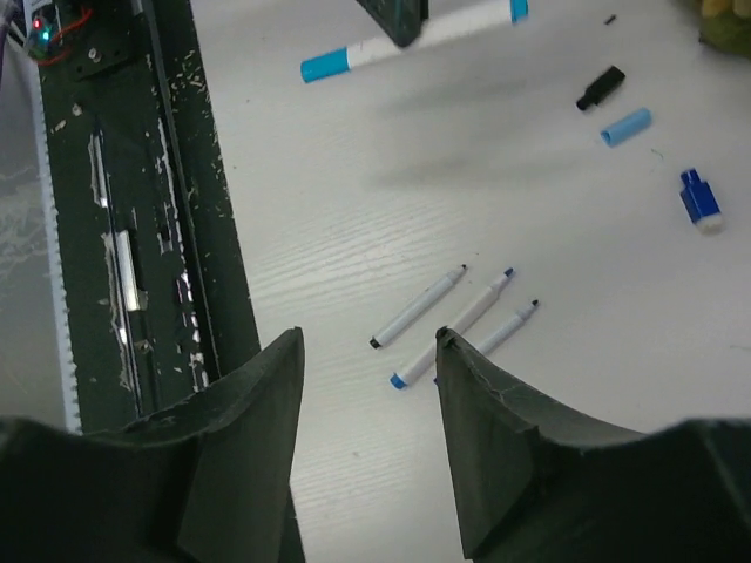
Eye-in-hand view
Quick one: depth of the blue cap at pixel x=326, y=65? Write numbers in words.
Twenty-five centimetres
How much does the wrist need to advance for the fingertips to be even with the white marker pen at pixel x=424, y=302? Write numbers in words.
Eleven centimetres
Is the white marker pen at pixel x=424, y=302 found on the right side of the jaws from the camera's view? True or false?
True
